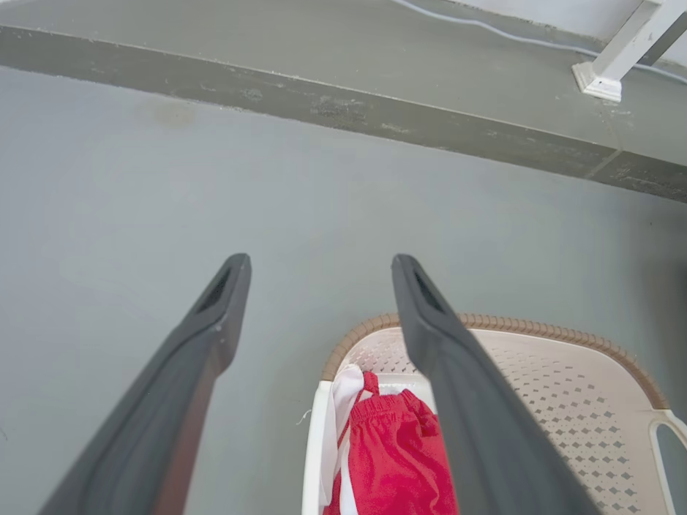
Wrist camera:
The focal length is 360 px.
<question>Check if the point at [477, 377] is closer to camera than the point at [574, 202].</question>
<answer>Yes.</answer>
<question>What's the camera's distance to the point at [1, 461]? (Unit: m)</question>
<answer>Maybe 0.294 m.</answer>
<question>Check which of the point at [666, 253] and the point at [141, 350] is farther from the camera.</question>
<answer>The point at [666, 253] is the farther one.</answer>
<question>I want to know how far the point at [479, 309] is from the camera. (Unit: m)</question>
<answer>0.468 m, roughly.</answer>
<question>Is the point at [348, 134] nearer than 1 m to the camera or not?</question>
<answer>Yes.</answer>
